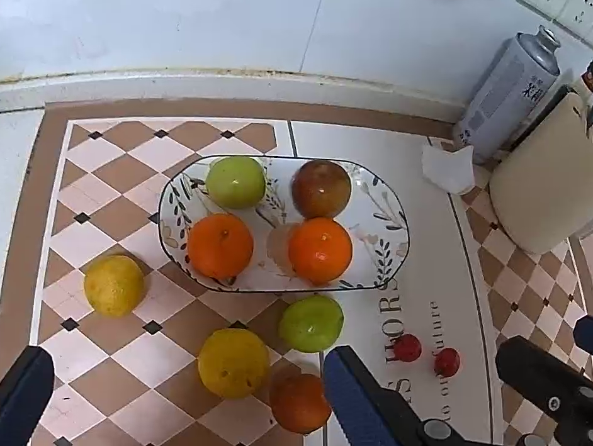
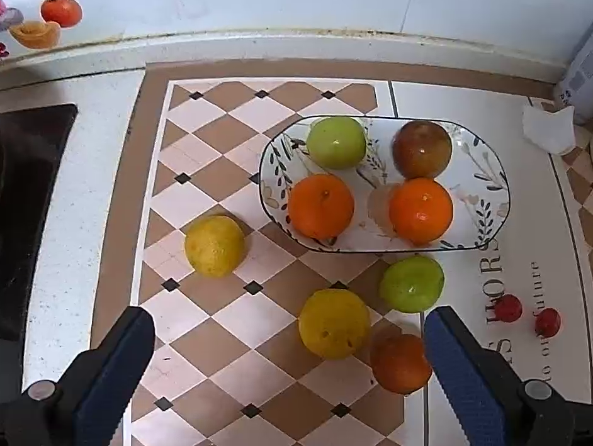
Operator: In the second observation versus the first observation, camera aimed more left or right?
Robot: Left.
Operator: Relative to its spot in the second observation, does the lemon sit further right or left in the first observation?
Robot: Left.
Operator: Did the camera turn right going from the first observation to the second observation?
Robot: No.
